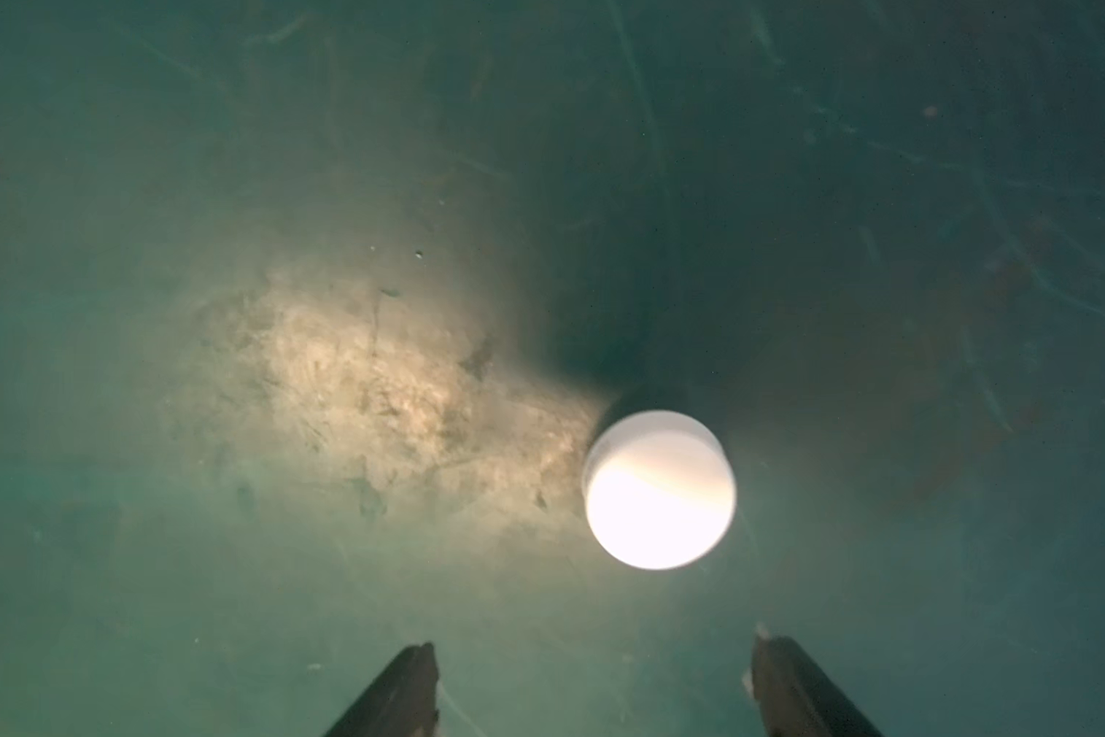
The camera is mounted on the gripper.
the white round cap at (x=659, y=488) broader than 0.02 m Yes.
